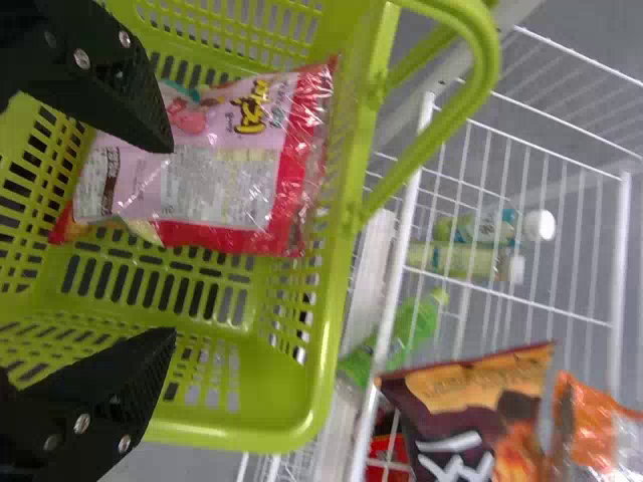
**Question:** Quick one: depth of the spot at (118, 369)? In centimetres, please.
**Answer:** Around 13.0 cm.

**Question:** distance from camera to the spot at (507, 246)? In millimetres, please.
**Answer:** Around 542 mm.

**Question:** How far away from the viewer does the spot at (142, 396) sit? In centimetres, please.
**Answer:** Around 13.3 cm.

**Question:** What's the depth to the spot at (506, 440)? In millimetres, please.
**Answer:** Around 264 mm.

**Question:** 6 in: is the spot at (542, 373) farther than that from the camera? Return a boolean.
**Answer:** True

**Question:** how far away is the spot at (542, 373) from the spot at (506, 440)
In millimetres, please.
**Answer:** Around 65 mm.

